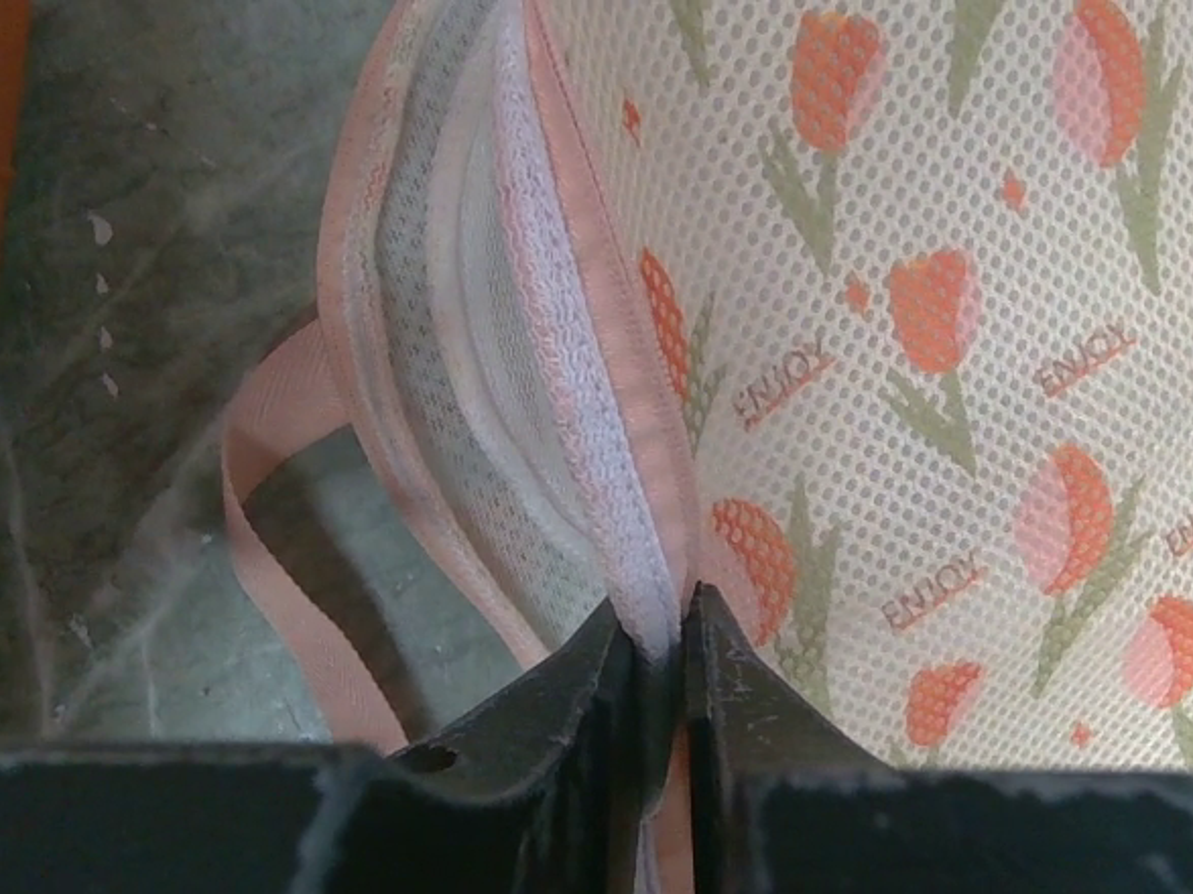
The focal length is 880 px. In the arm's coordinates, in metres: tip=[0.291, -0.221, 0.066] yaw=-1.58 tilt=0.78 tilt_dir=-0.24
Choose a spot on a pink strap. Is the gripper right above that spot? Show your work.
Pink strap: at (285, 407)
Going straight down, the gripper lands at: (627, 538)
Error right in the picture ≈ -0.070 m
Error up in the picture ≈ 0.029 m
Picture right, in the arm's axes = (cos(yaw), sin(yaw)) = (cos(-1.58), sin(-1.58)) = (-0.009, -1.000)
Picture up, in the arm's axes = (-sin(yaw), cos(yaw)) = (1.000, -0.009)
Move = error right × picture right + error up × picture up = -0.070 × (-0.009, -1.000) + 0.029 × (1.000, -0.009) = (0.030, 0.070) m
Target = tip + move = (0.291, -0.221) + (0.030, 0.070) = (0.321, -0.151) m
Distance to move = √(0.030² + 0.070²) = 0.076 m
Lined up (within 0.02 m)? 0.076 ≥ 0.02, so no
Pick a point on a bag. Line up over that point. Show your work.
Bag: at (781, 334)
Going straight down, the gripper lands at: (627, 538)
Error right in the picture ≈ 0.022 m
Error up in the picture ≈ 0.044 m
Picture right, in the arm's axes = (cos(yaw), sin(yaw)) = (cos(-1.58), sin(-1.58)) = (-0.009, -1.000)
Picture up, in the arm's axes = (-sin(yaw), cos(yaw)) = (1.000, -0.009)
Move = error right × picture right + error up × picture up = 0.022 × (-0.009, -1.000) + 0.044 × (1.000, -0.009) = (0.044, -0.022) m
Target = tip + move = (0.291, -0.221) + (0.044, -0.022) = (0.335, -0.243) m
Distance to move = √(0.044² + (-0.022)²) = 0.049 m
Lined up before the move (within 0.02 m)? 0.049 ≥ 0.02, so no
